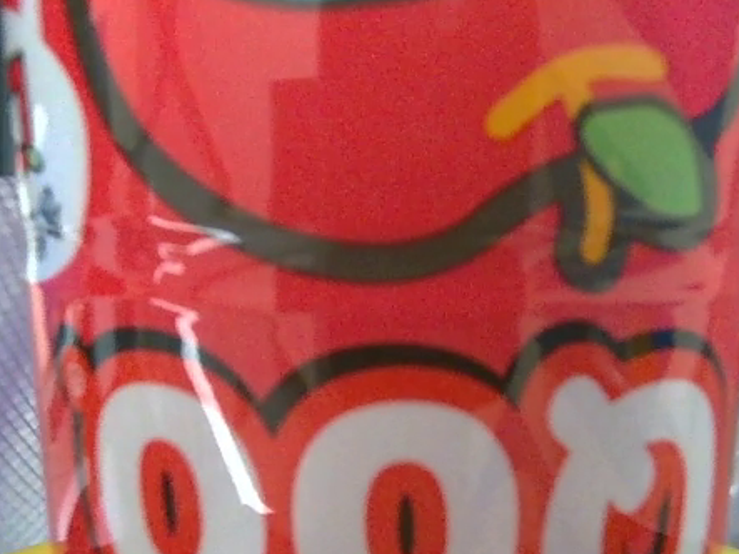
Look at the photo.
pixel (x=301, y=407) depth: 4.7 cm
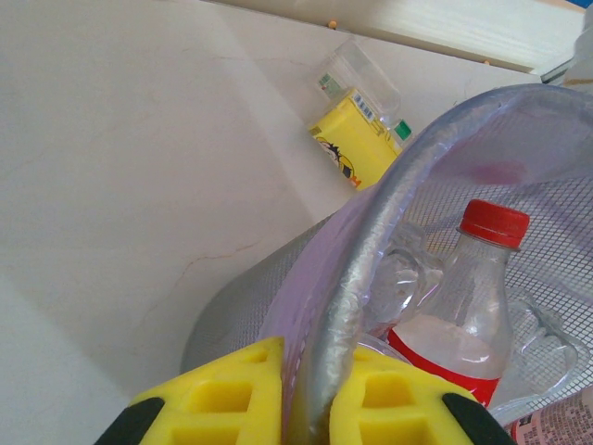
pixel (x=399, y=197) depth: 8.3 cm
